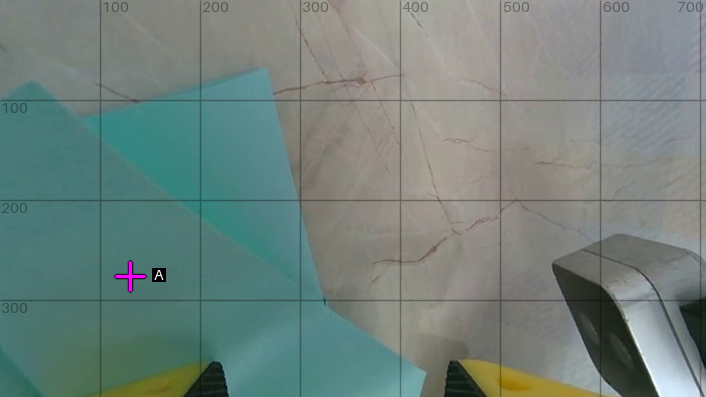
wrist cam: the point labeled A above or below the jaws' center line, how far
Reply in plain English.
Looks like 1.1 inches up.
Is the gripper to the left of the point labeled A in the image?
no
